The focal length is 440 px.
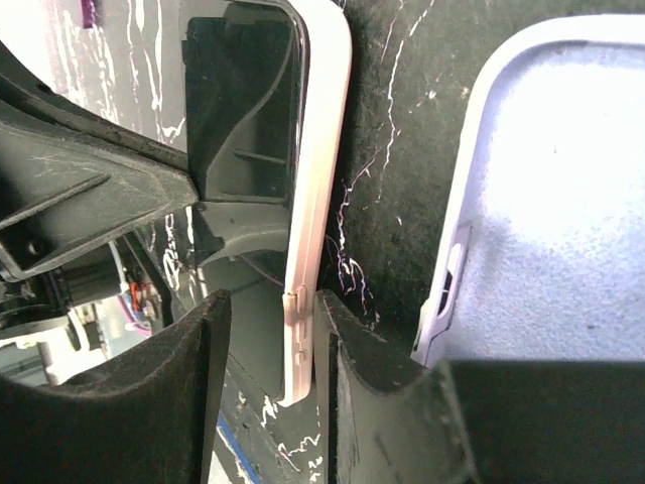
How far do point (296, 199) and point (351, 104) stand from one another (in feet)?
0.100

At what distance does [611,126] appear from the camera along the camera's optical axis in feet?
0.238

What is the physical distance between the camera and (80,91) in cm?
40.3

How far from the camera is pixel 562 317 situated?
0.088 m

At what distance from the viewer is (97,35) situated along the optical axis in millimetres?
305

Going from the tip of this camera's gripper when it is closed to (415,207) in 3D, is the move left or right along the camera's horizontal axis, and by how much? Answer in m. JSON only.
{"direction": "right", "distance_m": 0.042}

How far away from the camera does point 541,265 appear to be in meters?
0.088

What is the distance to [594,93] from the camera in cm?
7.3

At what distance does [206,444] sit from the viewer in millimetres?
110

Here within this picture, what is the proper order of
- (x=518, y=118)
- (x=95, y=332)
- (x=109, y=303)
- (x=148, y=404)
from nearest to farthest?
1. (x=148, y=404)
2. (x=518, y=118)
3. (x=109, y=303)
4. (x=95, y=332)

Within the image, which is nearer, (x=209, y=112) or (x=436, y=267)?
(x=436, y=267)

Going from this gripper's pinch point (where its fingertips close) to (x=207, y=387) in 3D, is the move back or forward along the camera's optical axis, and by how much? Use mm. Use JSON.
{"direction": "back", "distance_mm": 40}

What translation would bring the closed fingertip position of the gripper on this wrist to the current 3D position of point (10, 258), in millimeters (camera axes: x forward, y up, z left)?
(8, 13, 100)

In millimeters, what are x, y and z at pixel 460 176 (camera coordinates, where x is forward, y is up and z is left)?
(92, 13, -28)

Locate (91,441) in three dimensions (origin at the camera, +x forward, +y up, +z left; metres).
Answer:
(0.049, -0.023, 0.027)

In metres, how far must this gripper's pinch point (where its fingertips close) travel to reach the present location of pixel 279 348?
0.024

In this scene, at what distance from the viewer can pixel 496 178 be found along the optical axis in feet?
0.296

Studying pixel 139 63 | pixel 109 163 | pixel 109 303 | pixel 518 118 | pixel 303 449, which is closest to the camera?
pixel 518 118

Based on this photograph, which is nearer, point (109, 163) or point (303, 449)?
point (109, 163)

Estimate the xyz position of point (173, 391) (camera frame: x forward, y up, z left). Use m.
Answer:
(0.079, -0.028, 0.028)

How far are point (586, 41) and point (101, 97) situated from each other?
0.361 metres

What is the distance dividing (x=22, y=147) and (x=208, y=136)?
0.066 meters

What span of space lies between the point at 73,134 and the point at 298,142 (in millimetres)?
91

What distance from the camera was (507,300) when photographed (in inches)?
3.77

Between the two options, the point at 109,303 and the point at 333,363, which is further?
the point at 109,303

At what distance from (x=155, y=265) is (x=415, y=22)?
312 millimetres

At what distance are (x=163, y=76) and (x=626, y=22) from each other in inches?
8.30
